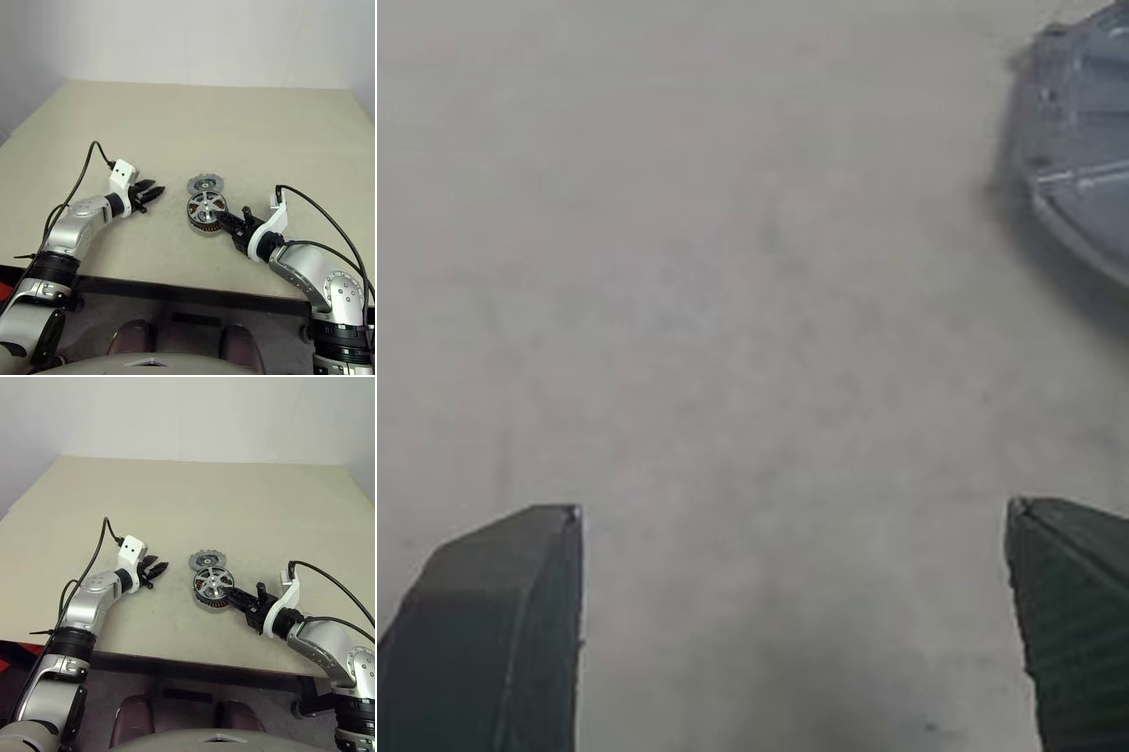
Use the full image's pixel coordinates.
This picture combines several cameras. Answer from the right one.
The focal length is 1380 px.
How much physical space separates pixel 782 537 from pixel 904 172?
0.193 feet

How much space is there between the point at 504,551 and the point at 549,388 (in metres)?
0.034

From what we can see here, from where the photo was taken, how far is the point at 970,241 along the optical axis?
159 millimetres

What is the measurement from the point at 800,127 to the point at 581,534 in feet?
0.231

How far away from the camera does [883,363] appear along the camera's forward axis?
0.145 meters

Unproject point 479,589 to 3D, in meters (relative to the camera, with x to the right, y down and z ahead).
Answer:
(-0.020, 0.015, 0.096)

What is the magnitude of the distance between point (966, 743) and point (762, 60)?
0.102 m

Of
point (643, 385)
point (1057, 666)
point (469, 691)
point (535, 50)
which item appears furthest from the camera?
point (535, 50)

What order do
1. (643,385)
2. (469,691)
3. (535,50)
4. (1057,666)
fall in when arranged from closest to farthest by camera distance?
(469,691), (1057,666), (643,385), (535,50)

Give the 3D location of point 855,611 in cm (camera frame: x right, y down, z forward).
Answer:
(0.9, 2.1, 12.1)

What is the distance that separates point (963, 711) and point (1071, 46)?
0.302 ft

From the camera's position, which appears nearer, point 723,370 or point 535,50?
point 723,370

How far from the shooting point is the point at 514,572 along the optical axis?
0.102 metres

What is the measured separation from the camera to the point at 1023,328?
0.492 feet

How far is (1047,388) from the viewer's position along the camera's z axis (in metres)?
0.144

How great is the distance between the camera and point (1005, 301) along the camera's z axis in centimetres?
15.3

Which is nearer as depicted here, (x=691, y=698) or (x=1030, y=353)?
(x=691, y=698)

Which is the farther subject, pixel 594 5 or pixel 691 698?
pixel 594 5

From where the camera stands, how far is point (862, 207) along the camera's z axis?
0.163m

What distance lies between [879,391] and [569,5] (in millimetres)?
81

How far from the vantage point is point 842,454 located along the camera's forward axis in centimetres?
13.5

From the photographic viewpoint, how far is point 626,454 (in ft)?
0.438

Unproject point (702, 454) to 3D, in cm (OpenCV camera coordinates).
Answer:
(-0.5, 0.8, 13.4)
